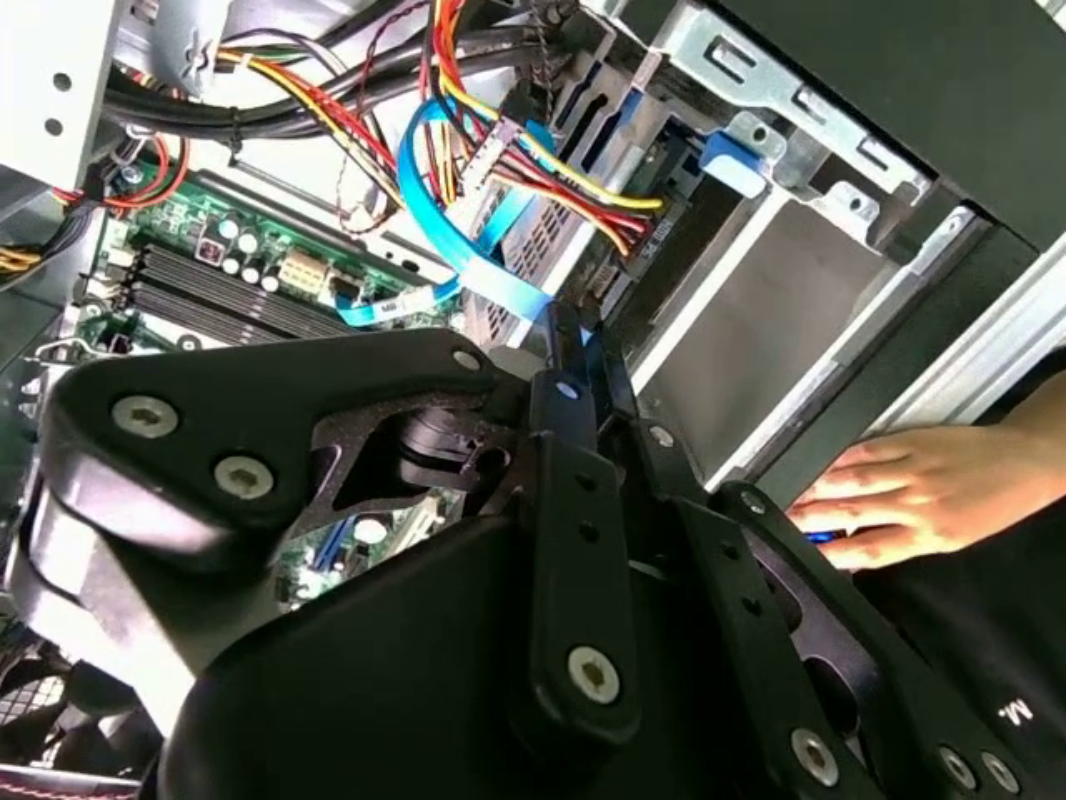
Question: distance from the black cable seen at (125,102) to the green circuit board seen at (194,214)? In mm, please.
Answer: Straight-line distance, the black cable seen at (125,102) to the green circuit board seen at (194,214): 95mm.

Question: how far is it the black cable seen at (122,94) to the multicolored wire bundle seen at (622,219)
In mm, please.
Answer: As the crow flies, the black cable seen at (122,94) to the multicolored wire bundle seen at (622,219) is 161mm.

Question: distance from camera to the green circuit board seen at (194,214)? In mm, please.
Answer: The camera is separated from the green circuit board seen at (194,214) by 295mm.

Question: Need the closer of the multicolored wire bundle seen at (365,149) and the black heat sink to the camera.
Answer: Of the black heat sink and the multicolored wire bundle seen at (365,149), the one nearer the lens is the multicolored wire bundle.

